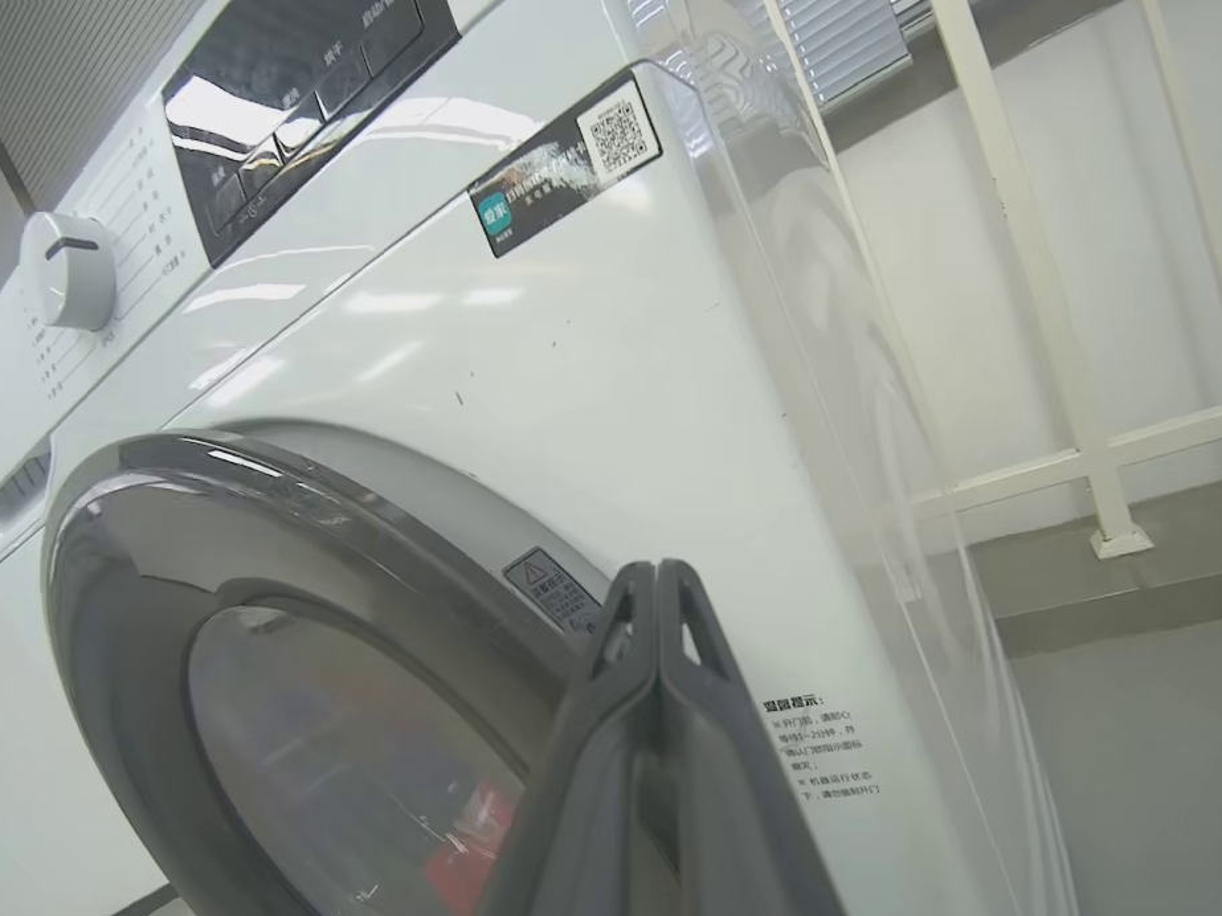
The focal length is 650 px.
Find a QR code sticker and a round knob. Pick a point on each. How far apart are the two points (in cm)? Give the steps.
QR code sticker: pixel (622, 147), depth ≈ 17.8 cm
Round knob: pixel (64, 240), depth ≈ 28.6 cm
Difference across the image ≈ 25.8 cm
Depth difference = 28.6 − 17.8 = 10.8 cm
Total distance = √(difference across the image² + depth difference²) = √(25.8² + 10.8²) = 28.0 cm
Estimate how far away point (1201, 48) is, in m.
0.643
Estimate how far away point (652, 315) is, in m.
0.188
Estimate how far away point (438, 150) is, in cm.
20.2
